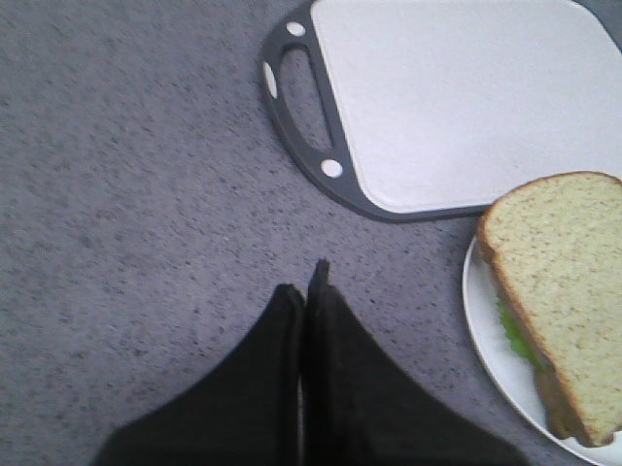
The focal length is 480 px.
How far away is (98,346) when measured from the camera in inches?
11.05

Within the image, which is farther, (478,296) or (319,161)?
(319,161)

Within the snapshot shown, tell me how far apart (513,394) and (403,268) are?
100 mm

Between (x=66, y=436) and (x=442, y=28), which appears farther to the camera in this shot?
(x=442, y=28)

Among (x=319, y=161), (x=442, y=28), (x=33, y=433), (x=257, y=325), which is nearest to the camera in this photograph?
(x=257, y=325)

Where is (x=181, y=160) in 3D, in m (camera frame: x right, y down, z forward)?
(-0.097, -0.038, 0.356)

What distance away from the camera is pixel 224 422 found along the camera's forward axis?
62 millimetres

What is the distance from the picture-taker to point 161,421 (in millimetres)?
61

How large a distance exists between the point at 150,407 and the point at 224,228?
0.393 feet

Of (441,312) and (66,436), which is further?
(441,312)

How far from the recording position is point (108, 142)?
35.6 centimetres

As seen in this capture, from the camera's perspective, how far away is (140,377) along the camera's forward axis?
275 millimetres

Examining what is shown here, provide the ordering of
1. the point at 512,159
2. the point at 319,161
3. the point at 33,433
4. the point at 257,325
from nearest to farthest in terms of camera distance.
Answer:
the point at 257,325 → the point at 33,433 → the point at 319,161 → the point at 512,159

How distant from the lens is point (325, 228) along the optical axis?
341mm

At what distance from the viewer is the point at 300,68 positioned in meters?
0.420

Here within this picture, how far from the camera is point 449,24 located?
466mm

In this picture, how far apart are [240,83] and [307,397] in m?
0.339

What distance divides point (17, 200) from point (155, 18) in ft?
0.669

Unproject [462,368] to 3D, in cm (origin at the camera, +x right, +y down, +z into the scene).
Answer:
(9.4, 9.8, 30.1)

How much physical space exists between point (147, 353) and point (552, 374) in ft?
0.749

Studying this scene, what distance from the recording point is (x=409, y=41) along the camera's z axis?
44.8 centimetres

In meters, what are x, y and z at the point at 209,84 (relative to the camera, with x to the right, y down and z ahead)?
(-0.085, -0.105, 0.397)

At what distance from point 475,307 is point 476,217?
0.079 metres
